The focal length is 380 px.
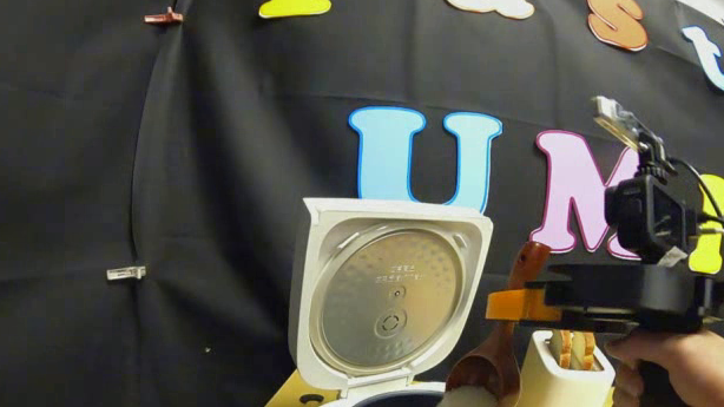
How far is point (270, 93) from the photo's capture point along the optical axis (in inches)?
32.24

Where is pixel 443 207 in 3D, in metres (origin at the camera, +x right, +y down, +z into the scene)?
(0.094, 0.003, 0.428)

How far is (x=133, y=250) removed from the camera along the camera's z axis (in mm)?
771

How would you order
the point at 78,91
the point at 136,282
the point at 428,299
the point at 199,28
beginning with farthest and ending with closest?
the point at 199,28, the point at 136,282, the point at 78,91, the point at 428,299

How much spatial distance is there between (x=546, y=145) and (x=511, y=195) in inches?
6.19

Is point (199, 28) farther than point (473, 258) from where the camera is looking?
Yes

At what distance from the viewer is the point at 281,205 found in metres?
0.805

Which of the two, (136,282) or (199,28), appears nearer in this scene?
(136,282)

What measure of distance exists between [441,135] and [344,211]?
1.688ft

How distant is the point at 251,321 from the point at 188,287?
181 mm

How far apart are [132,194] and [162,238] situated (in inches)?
5.68

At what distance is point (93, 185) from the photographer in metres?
0.660

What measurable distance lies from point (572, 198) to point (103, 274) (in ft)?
3.490

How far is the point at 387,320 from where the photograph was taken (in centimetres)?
41.7

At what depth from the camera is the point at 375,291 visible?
15.70 inches

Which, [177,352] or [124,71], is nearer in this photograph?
[124,71]

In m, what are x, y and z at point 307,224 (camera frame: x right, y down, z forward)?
(-0.050, 0.022, 0.342)

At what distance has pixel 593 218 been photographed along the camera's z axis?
2.478 ft

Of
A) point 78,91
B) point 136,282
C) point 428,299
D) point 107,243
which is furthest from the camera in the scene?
point 136,282

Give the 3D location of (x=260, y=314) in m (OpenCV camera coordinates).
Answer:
(-0.235, 0.287, 0.810)

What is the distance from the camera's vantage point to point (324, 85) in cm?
81.2

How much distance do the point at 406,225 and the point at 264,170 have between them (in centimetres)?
50.7

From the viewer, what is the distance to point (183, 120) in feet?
2.703
